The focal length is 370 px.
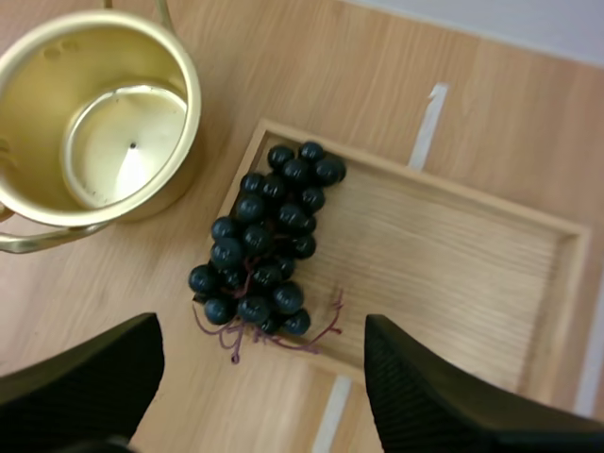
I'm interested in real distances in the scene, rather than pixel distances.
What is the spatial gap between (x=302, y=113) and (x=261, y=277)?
0.16 metres

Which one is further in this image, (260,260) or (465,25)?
(465,25)

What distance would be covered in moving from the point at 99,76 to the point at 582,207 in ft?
1.35

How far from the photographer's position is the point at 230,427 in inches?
10.76

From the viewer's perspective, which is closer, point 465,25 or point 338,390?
point 338,390

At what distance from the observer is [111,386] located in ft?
0.29

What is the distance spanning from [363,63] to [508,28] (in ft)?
0.41

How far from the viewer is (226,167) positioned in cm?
31.5

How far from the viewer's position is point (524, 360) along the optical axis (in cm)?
25.9

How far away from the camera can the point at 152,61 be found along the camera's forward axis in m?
0.30

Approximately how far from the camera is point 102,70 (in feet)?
1.00

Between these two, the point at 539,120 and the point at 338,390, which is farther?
the point at 539,120

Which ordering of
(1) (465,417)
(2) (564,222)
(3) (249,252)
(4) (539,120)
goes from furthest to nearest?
(4) (539,120), (2) (564,222), (3) (249,252), (1) (465,417)

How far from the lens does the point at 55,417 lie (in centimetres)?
6.9

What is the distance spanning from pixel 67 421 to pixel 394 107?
12.13 inches

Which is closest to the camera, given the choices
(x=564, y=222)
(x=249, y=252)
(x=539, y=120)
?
(x=249, y=252)

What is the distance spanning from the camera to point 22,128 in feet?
0.93

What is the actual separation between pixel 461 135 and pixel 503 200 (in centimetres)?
7.0

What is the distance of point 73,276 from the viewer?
0.30 m

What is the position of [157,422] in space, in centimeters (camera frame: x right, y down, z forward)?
(-11.3, 14.7, 27.8)

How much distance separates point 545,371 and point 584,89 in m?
0.23

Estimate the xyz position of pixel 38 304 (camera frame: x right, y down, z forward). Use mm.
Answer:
(-222, 62, 302)

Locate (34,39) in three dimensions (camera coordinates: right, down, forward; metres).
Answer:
(-0.200, -0.142, 0.269)
